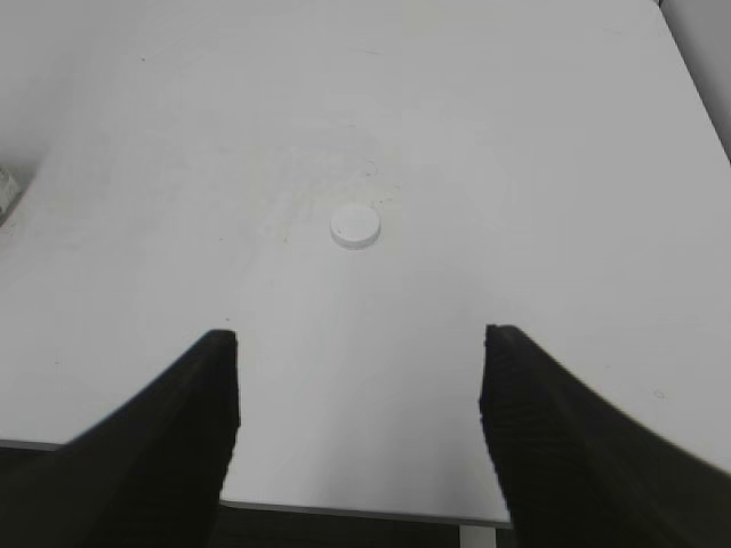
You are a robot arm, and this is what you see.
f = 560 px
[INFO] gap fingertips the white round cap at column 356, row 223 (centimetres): 33
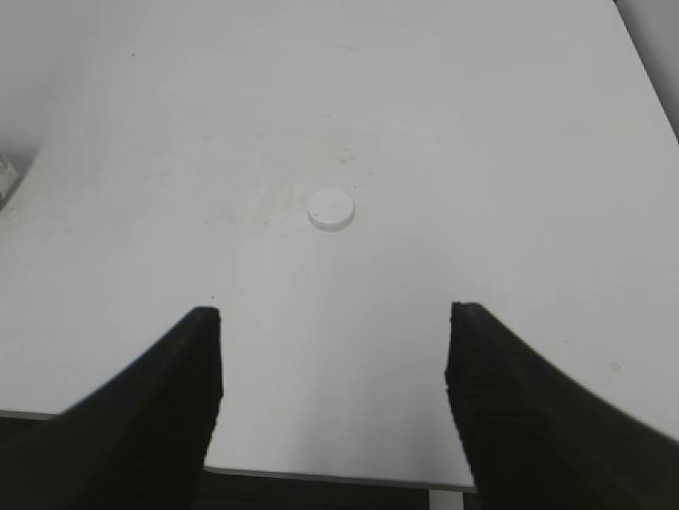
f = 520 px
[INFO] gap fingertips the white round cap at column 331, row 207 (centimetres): 32
